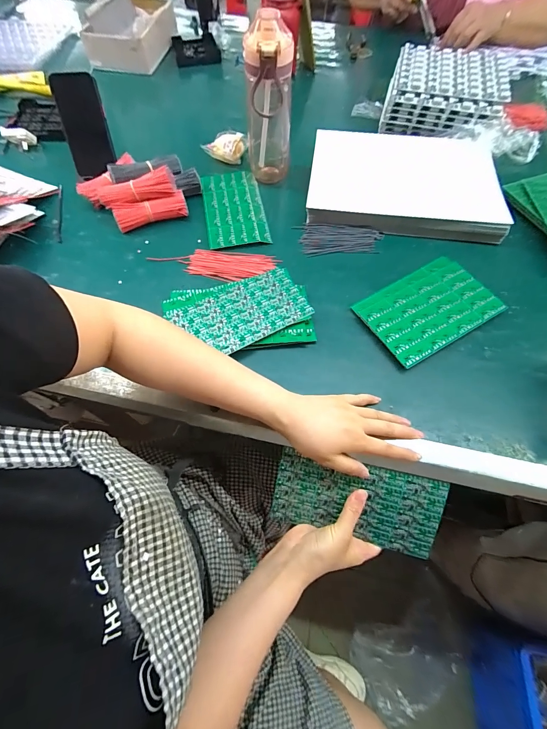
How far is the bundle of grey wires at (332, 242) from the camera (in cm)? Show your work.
Edge pixels: (298, 240), (378, 242)
Actual size ≈ 13.4 cm
Size in the image = √((378 − 298)² + (242 − 240)²) = 80 px
Focal length ≈ 320 px
Distance from the camera = focal length × actual size ÷ size in the image = 320 × 13.4 ÷ 80 = 53.6 cm
